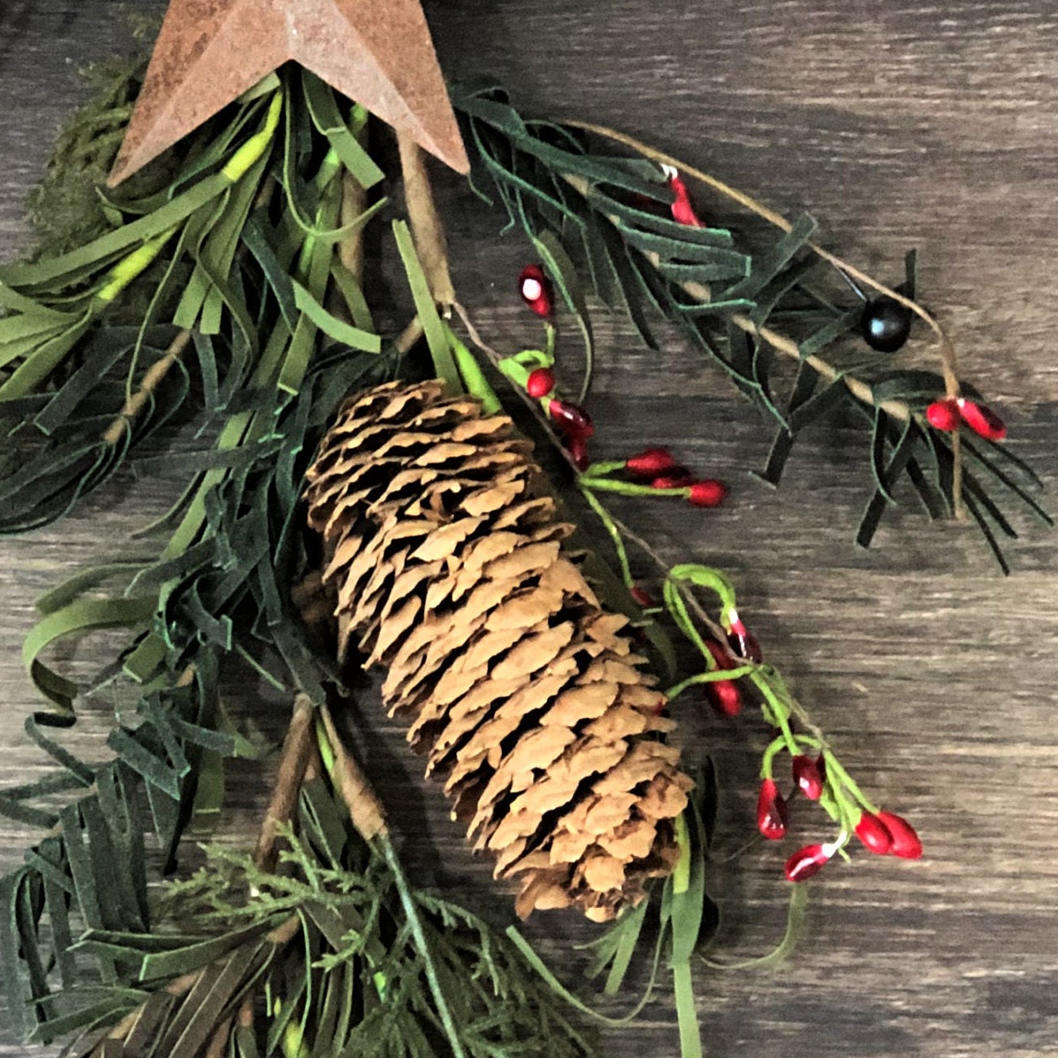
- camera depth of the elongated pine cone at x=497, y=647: 18.9 in
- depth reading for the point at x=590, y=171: 19.9 in
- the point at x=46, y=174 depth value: 20.5 in
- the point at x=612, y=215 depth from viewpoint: 19.9 in
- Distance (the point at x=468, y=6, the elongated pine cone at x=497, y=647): 5.2 in
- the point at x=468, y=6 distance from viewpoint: 20.7 in
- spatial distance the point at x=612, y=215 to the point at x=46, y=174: 4.4 in
